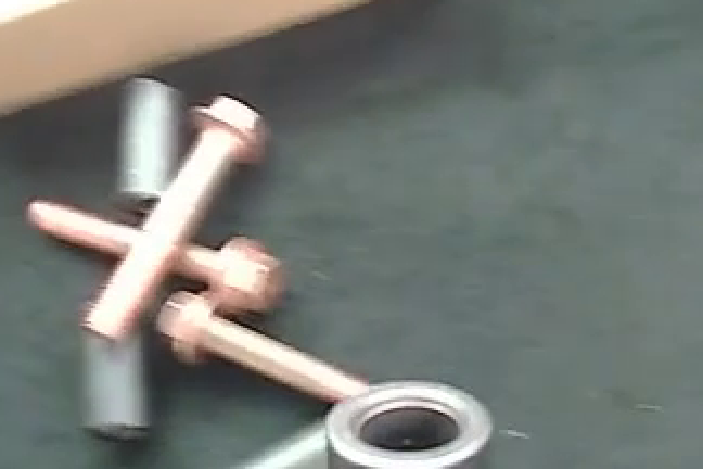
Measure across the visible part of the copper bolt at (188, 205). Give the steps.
Physical size ~ 7.6 cm
Endpoints: (119, 338), (241, 105)
Size in the image = sqrt((241 - 119)**2 + (338 - 105)**2) = 263 px
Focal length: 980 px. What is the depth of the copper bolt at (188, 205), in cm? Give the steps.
Distance from the camera = focal length * physical size / size in the image = 980 * 7.6 / 263 = 28.3 cm
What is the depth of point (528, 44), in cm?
28.9
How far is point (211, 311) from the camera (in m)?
0.28
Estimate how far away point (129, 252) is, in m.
0.28
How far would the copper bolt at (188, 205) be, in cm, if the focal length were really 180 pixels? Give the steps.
Distance from the camera = focal length * physical size / size in the image = 180 * 7.6 / 263 = 5.2 cm
